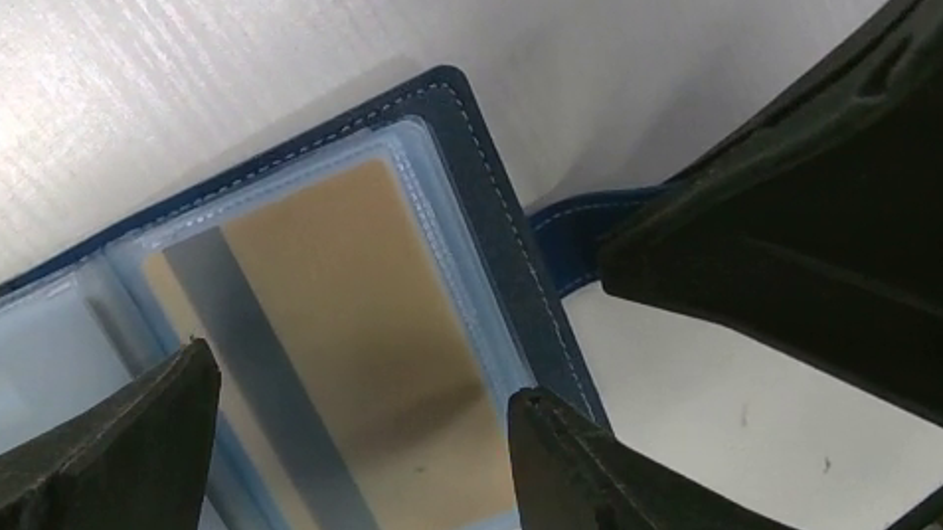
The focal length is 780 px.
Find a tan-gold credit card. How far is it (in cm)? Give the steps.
Position in the image: (360, 414)
Endpoints: (230, 424), (460, 324)
Apparent span = √((460 - 230)² + (424 - 324)²) = 251 px
True span ≈ 5.2 cm
Distance = focal length × true span / apparent span = 780 × 5.2 / 251 = 16.2 cm
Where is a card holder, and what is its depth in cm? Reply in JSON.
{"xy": [360, 277], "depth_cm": 15.4}
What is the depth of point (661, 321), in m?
0.197
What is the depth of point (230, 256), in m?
0.151
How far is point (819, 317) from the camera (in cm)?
14.1
